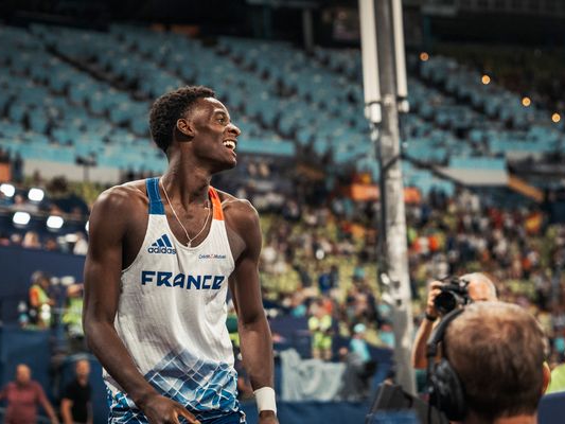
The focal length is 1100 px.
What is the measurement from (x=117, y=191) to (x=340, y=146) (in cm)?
3062

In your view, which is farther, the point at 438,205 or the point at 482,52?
the point at 482,52

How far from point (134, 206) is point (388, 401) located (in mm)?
4238

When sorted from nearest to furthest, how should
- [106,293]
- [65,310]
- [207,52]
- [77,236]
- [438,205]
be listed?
[106,293]
[65,310]
[77,236]
[438,205]
[207,52]

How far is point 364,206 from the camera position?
2995 centimetres

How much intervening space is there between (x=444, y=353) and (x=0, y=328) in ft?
40.3

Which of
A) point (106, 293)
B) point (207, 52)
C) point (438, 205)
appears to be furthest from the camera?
point (207, 52)

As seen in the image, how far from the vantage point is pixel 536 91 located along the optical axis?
46465 mm

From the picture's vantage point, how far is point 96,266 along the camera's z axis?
423cm

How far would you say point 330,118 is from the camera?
38.5 m

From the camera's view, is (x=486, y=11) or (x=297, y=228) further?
(x=486, y=11)

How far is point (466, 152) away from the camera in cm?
3747

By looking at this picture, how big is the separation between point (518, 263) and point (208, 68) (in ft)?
53.6

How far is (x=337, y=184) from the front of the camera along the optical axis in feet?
103

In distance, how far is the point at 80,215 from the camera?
64.9ft

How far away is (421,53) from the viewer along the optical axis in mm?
47884

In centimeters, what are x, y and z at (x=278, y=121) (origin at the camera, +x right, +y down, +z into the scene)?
(-14, -304, 3675)

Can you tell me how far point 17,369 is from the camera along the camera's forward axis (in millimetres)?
13726

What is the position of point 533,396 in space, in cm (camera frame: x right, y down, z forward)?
(63, 47, 276)

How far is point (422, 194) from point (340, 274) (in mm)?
6971

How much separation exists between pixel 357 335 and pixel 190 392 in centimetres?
1306

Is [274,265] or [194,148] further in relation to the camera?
[274,265]

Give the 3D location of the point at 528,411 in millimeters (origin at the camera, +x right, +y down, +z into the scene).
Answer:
(622, 505, 2766)
